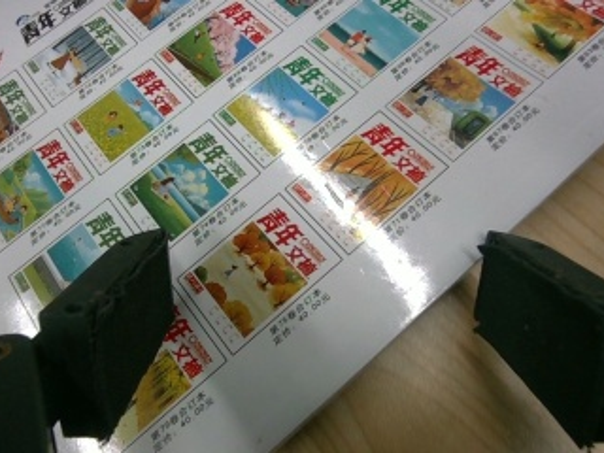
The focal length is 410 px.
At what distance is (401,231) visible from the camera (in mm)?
115

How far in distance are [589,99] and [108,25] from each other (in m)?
0.178

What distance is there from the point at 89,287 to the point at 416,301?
0.246ft

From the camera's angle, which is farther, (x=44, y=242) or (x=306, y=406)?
(x=44, y=242)

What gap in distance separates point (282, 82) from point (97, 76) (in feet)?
0.239

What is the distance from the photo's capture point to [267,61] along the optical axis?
0.149 meters

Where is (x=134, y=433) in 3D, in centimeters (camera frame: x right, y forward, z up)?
(-4.6, 11.2, -5.7)

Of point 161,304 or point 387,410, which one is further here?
point 387,410

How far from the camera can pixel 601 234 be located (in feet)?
0.395

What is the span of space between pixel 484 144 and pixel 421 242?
0.040 m

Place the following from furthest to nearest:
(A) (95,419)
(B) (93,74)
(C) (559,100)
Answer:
(B) (93,74)
(C) (559,100)
(A) (95,419)

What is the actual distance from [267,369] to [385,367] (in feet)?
0.120

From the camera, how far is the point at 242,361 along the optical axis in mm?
99

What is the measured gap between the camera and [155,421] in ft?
0.368

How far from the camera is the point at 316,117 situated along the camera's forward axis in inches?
5.48

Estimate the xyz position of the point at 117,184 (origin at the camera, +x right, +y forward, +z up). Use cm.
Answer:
(-5.9, 13.0, 1.4)

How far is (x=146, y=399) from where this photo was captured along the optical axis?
0.114m

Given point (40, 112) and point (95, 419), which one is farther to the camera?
point (40, 112)

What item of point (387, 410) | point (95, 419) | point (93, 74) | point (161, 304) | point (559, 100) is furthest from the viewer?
point (93, 74)

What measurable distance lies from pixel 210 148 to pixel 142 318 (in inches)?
2.66

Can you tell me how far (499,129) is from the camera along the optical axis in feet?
0.428

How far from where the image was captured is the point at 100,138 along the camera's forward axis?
14.0cm

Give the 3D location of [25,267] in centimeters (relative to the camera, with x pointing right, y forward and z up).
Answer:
(-8.4, 12.1, -1.2)
